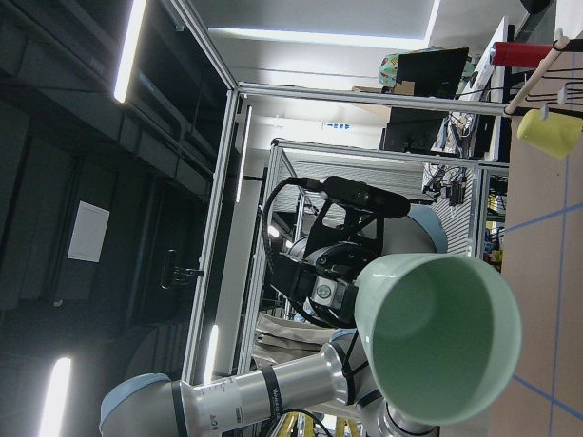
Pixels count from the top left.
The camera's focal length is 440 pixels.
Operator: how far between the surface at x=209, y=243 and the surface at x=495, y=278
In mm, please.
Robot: 1299
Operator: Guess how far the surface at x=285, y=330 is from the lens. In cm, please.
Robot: 188.6
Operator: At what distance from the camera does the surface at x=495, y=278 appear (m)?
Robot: 0.207
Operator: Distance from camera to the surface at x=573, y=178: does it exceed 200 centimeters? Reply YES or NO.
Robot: NO
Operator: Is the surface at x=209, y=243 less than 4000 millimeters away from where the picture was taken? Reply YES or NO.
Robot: YES
